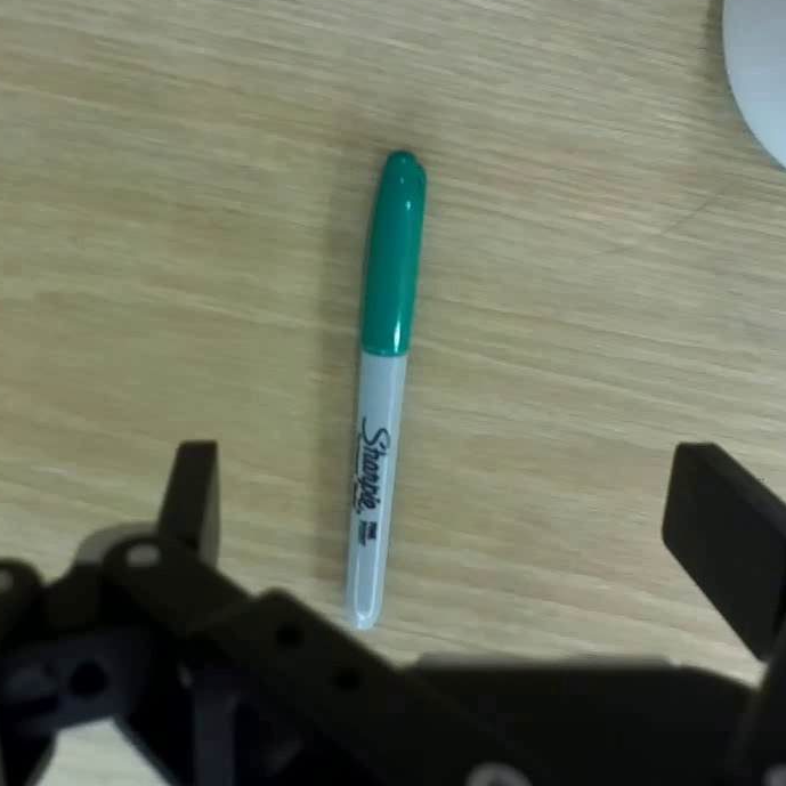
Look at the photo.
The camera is 21.3cm above the table.
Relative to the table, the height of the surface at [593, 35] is 0.0cm.
